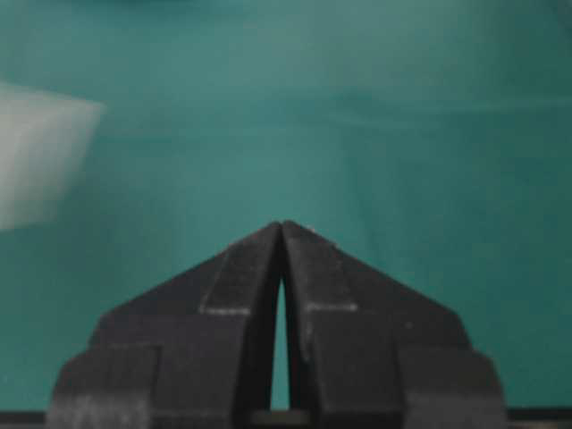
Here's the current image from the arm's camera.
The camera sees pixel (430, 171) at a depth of 15 inches.
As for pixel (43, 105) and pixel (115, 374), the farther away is pixel (43, 105).
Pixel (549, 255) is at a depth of 13 inches.
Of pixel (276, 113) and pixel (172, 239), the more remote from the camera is pixel (276, 113).
